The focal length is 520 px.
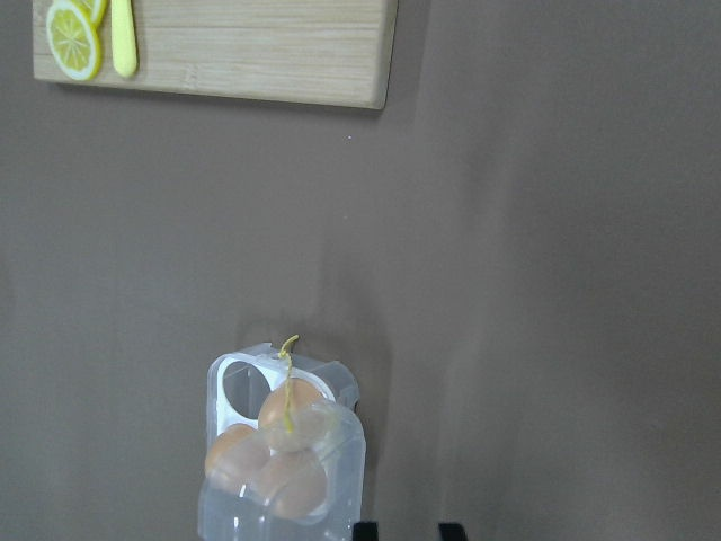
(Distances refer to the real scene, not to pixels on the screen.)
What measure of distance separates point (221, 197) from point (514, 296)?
0.721ft

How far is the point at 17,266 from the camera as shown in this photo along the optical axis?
0.53m

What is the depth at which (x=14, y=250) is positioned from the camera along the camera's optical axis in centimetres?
52.6

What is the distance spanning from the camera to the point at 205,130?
14.94 inches

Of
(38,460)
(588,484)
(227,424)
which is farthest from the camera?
(38,460)

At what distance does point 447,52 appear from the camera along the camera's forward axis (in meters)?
0.29

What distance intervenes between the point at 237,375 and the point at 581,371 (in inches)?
9.05

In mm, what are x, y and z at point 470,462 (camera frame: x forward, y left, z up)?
(315, -66, -117)

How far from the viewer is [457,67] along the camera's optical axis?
285 millimetres

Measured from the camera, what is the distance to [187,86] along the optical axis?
14.19 inches

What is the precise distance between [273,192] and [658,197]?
0.758 feet

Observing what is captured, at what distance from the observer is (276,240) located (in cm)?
36.2

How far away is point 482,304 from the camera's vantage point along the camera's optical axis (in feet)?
0.98

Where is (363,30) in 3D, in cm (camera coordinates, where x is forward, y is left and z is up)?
(29.1, -0.1, 13.3)

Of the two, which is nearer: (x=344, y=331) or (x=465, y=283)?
(x=465, y=283)

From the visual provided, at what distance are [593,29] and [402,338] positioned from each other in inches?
7.71

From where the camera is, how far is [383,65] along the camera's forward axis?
0.967 ft

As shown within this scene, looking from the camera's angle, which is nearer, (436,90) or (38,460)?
(436,90)

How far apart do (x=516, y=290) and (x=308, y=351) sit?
151 millimetres

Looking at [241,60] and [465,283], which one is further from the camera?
[241,60]

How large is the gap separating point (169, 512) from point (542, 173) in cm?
42.2

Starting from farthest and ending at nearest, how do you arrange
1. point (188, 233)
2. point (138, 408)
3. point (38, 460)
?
point (38, 460) → point (138, 408) → point (188, 233)

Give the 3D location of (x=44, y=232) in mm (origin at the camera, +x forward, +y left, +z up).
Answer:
(495, 302, 34)
